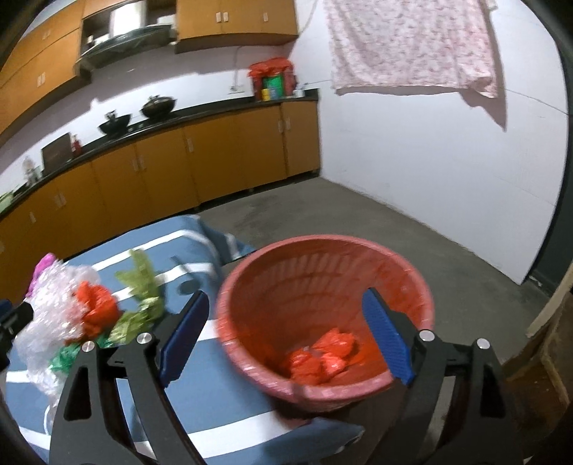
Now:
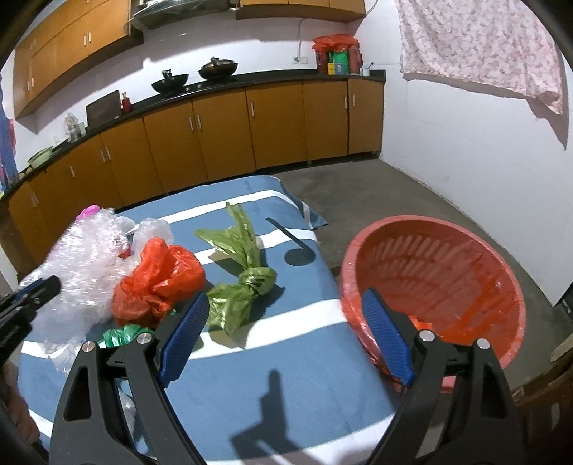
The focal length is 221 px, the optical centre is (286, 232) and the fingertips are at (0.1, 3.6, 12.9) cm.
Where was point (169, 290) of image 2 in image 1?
[96, 318]
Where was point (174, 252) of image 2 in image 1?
[96, 290]
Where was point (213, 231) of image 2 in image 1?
[127, 272]
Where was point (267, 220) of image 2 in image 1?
[171, 258]
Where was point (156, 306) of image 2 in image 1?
[90, 330]
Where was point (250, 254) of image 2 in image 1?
[146, 288]
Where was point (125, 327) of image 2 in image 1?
[70, 345]
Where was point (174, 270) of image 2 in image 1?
[96, 303]
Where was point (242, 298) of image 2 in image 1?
[137, 321]
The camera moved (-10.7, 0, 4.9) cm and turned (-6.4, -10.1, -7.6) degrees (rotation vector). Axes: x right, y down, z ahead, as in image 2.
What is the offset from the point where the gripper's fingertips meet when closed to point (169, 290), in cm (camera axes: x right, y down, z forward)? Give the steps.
Match in image 1: (96, 318)
Lens distortion: too large to triangulate
Estimated depth ≈ 18.6 cm
Right of the camera ≈ -11.2 cm
Down from the camera ≈ 5.6 cm
Offset = (right, down, depth) - fingertips = (-11.2, 5.6, 18.6) - (0.1, 3.6, 12.9) = (-11.3, 2.0, 5.7) cm
Between the fingers? no
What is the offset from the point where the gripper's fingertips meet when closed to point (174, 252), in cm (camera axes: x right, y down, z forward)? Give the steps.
Match in image 1: (96, 290)
Lens distortion: too large to triangulate
Estimated depth ≈ 20.7 cm
Right of the camera ≈ -11.5 cm
Down from the camera ≈ 2.1 cm
Offset = (right, down, depth) - fingertips = (-11.5, 2.1, 20.7) - (0.1, 3.6, 12.9) = (-11.6, -1.5, 7.8) cm
Between the fingers? no
